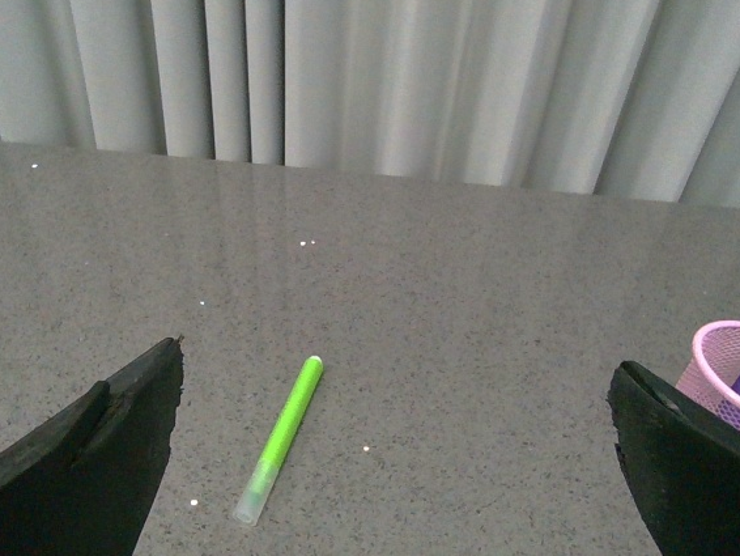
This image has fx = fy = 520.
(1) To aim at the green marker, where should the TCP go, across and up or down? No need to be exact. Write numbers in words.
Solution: Fifty-six millimetres left, then two hundred thirteen millimetres down.
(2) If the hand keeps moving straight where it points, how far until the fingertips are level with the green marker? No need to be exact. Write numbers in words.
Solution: One hundred forty-eight millimetres.
